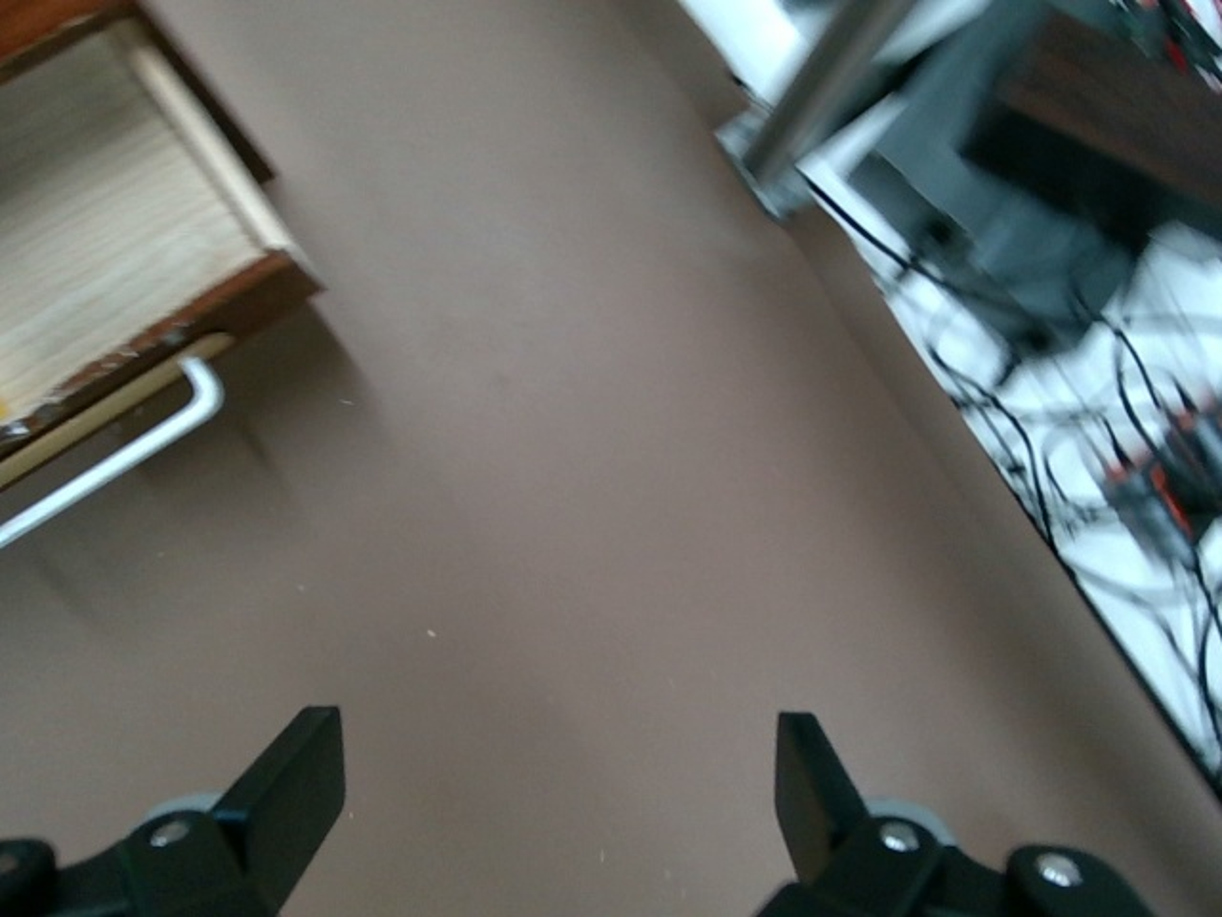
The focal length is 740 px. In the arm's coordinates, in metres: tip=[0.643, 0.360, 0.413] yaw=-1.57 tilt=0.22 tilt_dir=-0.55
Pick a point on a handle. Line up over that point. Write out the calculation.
Handle: pixel (205, 402)
Where the gripper would land: (535, 579)
Error right in the image ≈ -0.178 m
Error up in the image ≈ 0.110 m
Image right, in the arm's axes = (cos(yaw), sin(yaw)) = (cos(-1.57), sin(-1.57)) = (0.001, -1.000)
Image up, in the arm's axes = (-sin(yaw), cos(yaw)) = (1.000, 0.001)
Move = error right × image right + error up × image up = -0.178 × (0.001, -1.000) + 0.110 × (1.000, 0.001) = (0.110, 0.178) m
Goal = tip + move = (0.643, 0.360) + (0.110, 0.178) = (0.753, 0.538) m
Distance to move = √(0.110² + 0.178²) = 0.209 m
Already lined up (within 0.02 m)? 0.209 ≥ 0.02, so no
